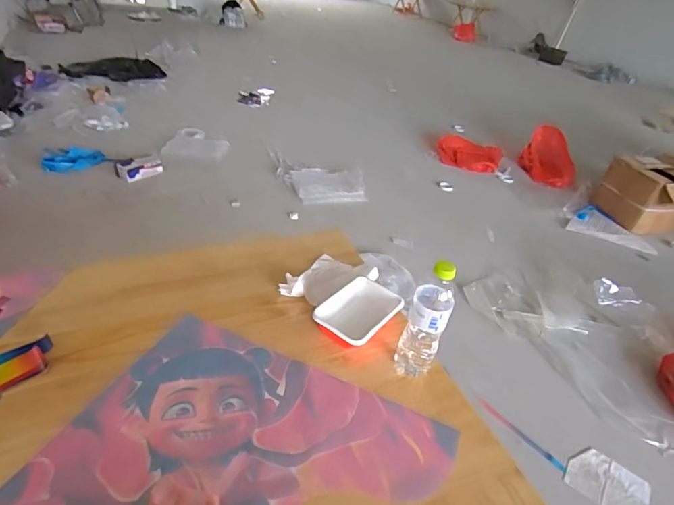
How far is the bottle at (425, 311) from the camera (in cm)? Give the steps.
Edge pixels: (446, 260), (409, 376)
Physical size ≈ 21.2 cm
Size in pixels = √((446 − 409)² + (376 − 260)²) = 122 px
Focal length ≈ 430 px
Distance from the camera = focal length × physical size ÷ size in pixels = 430 × 21.2 ÷ 122 = 74.7 cm
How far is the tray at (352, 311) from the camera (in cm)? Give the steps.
Edge pixels: (332, 333), (382, 285)
Physical size ≈ 14.0 cm
Size in pixels = √((382 − 332)² + (333 − 285)²) = 69 px
Distance from the camera = focal length × physical size ÷ size in pixels = 430 × 14.0 ÷ 69 = 87.2 cm
